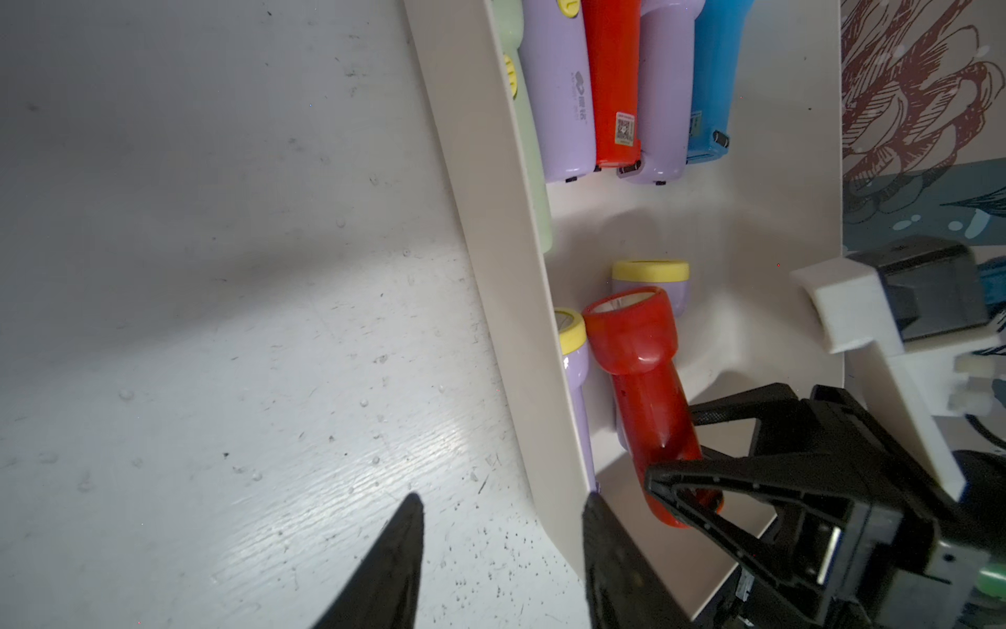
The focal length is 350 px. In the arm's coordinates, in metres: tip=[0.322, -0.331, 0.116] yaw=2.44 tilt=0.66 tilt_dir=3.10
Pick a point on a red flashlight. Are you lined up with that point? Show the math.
Red flashlight: at (630, 322)
Going straight down, the gripper lands at: (398, 399)
Gap right in the picture ~ 0.107 m
Gap up in the picture ~ 0.035 m
Picture right, in the arm's axes = (cos(yaw), sin(yaw)) = (cos(2.44), sin(2.44)) = (-0.764, 0.645)
Picture up, in the arm's axes = (-sin(yaw), cos(yaw)) = (-0.645, -0.764)
Move = gap right * picture right + gap up * picture up = 0.107 * (-0.764, 0.645) + 0.035 * (-0.645, -0.764) = (-0.104, 0.042) m
New position = tip + move = (0.322, -0.331) + (-0.104, 0.042) = (0.218, -0.289) m
Length of the move = sqrt((-0.104)**2 + 0.042**2) = 0.112 m
Lined up (within 0.02 m)? 0.112 >= 0.02, so no
